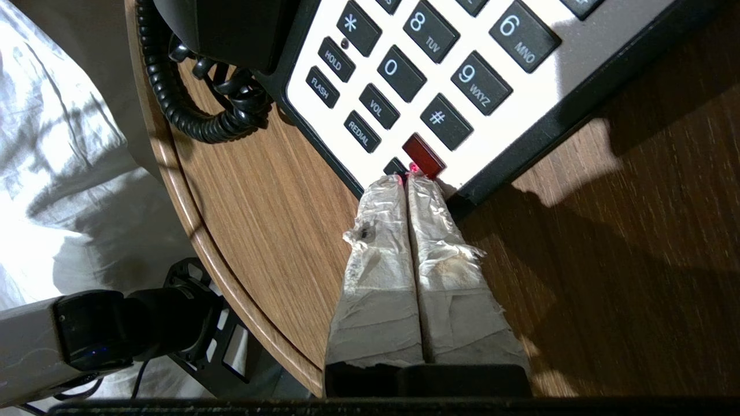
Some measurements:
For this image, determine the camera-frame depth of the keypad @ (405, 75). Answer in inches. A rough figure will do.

4 inches

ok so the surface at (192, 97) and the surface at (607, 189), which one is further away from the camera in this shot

The surface at (192, 97)

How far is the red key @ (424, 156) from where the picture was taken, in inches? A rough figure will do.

5 inches

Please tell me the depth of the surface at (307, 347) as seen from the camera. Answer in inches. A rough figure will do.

10 inches

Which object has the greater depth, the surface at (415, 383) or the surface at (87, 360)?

The surface at (87, 360)

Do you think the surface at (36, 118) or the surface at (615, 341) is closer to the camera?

The surface at (615, 341)

